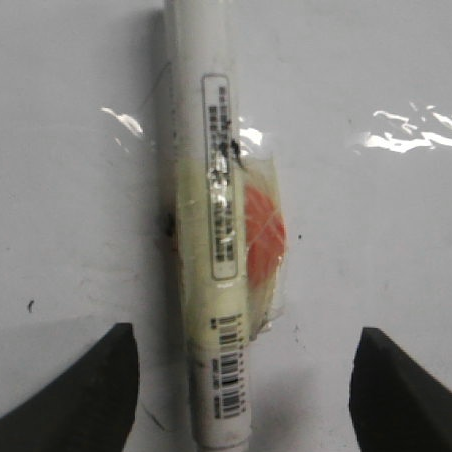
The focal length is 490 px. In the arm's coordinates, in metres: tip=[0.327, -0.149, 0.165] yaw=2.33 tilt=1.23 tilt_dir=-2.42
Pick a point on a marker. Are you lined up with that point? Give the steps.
Marker: pixel (213, 240)
Going straight down, the gripper lands at: (246, 364)
Offset right in the image ~ -0.012 m
Offset up in the image ~ 0.016 m
Image right, in the arm's axes = (cos(yaw), sin(yaw)) = (cos(2.33), sin(2.33)) = (-0.688, 0.725)
Image up, in the arm's axes = (-sin(yaw), cos(yaw)) = (-0.725, -0.688)
Move = offset right * image right + offset up * image up = -0.012 * (-0.688, 0.725) + 0.016 * (-0.725, -0.688) = (-0.003, -0.020) m
New position = tip + move = (0.327, -0.149) + (-0.003, -0.020) = (0.324, -0.169) m
Distance to move = sqrt((-0.003)**2 + (-0.020)**2) = 0.02022 m
Lined up (within 0.02 m)? 0.02022 >= 0.02, so no
